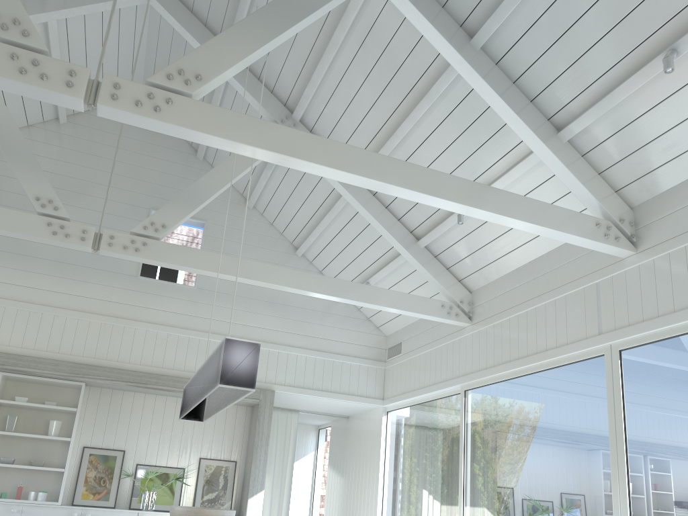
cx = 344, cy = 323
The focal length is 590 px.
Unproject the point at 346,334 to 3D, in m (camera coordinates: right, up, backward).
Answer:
(0.03, -0.17, -8.66)

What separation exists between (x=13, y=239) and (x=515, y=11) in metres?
6.26

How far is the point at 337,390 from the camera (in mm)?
8406

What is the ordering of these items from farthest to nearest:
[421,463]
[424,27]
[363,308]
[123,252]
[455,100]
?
[363,308] → [421,463] → [123,252] → [455,100] → [424,27]

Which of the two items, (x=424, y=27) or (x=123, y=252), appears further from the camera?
(x=123, y=252)

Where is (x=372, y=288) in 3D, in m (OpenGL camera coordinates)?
(0.31, 0.37, -6.36)

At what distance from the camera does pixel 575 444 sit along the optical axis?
4.95 metres

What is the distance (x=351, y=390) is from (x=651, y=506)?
4.79 meters

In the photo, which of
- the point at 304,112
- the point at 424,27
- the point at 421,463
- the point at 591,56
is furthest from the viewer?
the point at 421,463

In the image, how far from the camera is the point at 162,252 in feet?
18.4

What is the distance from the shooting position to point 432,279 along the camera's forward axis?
673cm

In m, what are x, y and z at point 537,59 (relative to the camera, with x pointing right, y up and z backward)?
(1.46, 1.99, -4.47)

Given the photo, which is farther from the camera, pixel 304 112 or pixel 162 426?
pixel 162 426

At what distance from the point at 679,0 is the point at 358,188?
11.8ft

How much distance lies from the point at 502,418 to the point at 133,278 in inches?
195

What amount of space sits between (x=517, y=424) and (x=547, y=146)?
8.55ft

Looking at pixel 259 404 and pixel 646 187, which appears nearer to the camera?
pixel 646 187

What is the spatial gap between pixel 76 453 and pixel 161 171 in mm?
3911

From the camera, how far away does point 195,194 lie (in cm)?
589

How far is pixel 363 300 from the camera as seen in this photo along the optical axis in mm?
6285

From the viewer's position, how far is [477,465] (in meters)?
6.20

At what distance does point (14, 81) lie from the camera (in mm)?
3203

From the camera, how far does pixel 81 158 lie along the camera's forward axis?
7.87 metres
